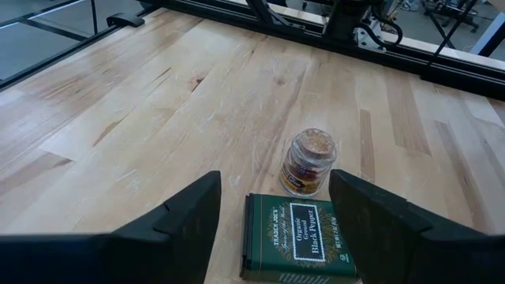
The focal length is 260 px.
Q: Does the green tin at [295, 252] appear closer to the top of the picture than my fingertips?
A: No
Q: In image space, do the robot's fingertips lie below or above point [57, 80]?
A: Below
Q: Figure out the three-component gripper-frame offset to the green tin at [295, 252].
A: 19 millimeters right, 74 millimeters down and 38 millimeters forward
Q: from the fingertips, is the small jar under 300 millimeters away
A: Yes
